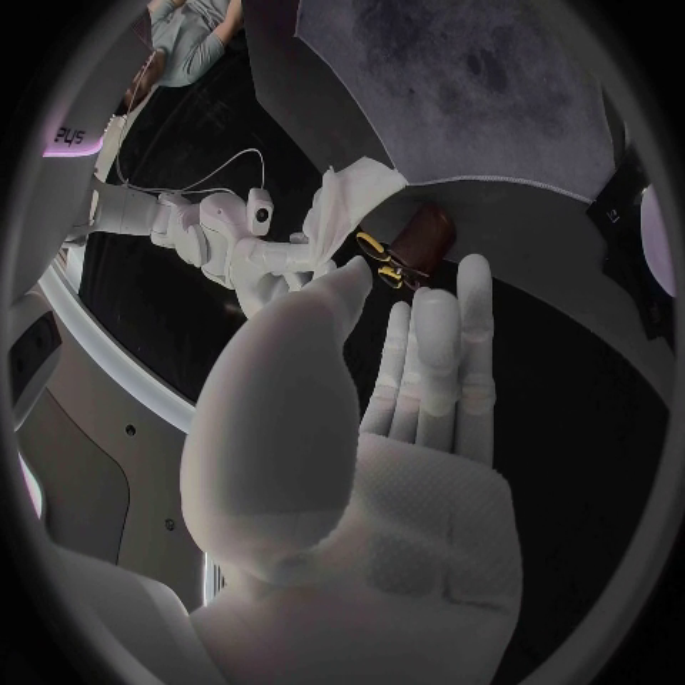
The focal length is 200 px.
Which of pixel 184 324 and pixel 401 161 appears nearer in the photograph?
pixel 401 161

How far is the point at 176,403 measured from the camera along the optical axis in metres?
1.023

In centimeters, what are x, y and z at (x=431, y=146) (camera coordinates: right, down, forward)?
(11.8, -21.3, 19.5)

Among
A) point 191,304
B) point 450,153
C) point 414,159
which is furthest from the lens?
point 191,304

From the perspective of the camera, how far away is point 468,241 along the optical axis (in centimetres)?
27.7

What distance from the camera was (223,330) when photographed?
42.40 inches

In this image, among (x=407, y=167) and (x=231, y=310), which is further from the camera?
(x=231, y=310)

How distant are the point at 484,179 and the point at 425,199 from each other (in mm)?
142

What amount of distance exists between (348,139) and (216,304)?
1.067 metres

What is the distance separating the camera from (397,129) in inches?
8.39

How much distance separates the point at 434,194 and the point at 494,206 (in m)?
0.114

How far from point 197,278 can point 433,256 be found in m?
1.222

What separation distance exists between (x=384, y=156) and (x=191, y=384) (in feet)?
4.859

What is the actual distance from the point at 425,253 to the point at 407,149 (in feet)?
0.454

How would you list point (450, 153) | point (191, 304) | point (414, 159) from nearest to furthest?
point (450, 153), point (414, 159), point (191, 304)

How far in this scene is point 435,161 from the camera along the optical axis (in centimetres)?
21.1

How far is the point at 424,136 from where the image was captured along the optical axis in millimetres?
190

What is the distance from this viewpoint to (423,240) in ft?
0.934

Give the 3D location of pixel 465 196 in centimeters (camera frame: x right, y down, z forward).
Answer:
(17.3, -16.8, 21.4)

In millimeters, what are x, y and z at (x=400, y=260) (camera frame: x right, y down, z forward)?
(91, -109, 302)

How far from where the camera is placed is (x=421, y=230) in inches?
11.34

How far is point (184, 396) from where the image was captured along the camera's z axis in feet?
3.529

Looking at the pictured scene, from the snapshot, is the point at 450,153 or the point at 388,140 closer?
the point at 450,153
